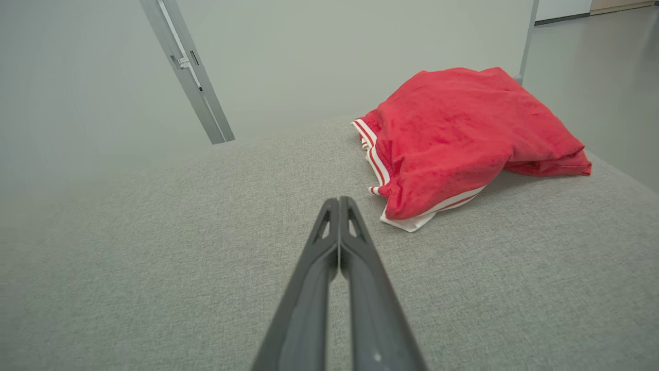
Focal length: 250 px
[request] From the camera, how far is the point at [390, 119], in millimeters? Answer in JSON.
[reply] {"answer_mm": 292}
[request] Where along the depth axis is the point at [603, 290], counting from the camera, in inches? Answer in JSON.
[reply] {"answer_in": 6.4}
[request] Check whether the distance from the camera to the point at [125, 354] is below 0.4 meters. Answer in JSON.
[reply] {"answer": true}
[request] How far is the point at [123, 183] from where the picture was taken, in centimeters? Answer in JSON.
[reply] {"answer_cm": 39.4}
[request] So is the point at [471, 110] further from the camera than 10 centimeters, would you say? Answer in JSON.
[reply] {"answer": true}
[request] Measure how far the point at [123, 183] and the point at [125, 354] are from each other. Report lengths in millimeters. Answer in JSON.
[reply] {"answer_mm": 304}
